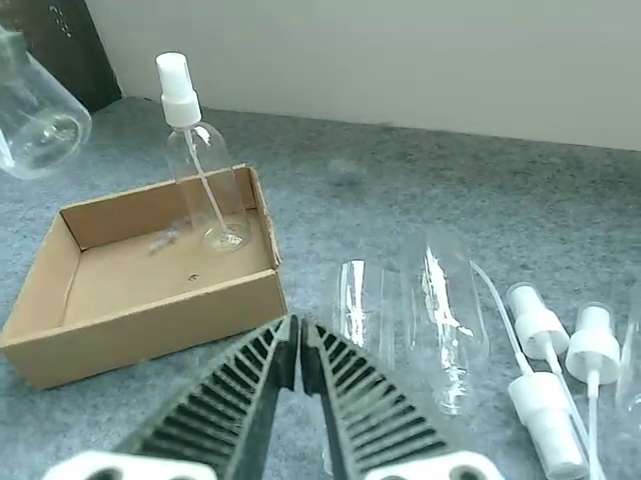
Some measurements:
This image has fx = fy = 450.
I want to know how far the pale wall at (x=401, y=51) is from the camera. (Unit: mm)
approx. 439 mm
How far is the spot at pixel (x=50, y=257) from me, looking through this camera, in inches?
approx. 12.5 in
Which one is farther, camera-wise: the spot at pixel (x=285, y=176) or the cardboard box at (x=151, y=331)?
the spot at pixel (x=285, y=176)
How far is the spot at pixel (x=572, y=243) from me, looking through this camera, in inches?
approx. 12.0 in
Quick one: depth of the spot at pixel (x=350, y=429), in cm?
approx. 8.7 cm
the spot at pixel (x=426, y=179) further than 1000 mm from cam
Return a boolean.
false
